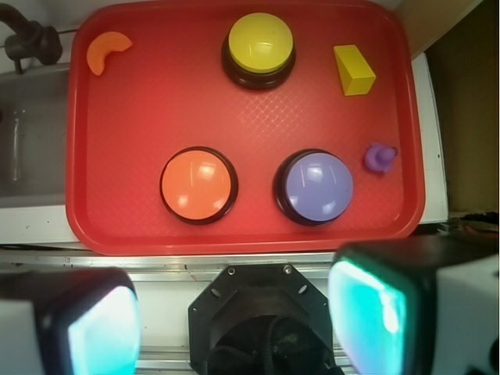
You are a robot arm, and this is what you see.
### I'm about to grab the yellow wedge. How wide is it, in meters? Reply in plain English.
The span of the yellow wedge from edge to edge is 0.035 metres.

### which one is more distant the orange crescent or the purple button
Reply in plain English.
Looking at the orange crescent and the purple button, the one further back is the orange crescent.

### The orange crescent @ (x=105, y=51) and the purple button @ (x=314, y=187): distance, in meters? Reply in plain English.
A string stretched from the orange crescent to the purple button would measure 0.300 metres.

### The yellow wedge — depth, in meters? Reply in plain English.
The depth at the yellow wedge is 0.291 metres.

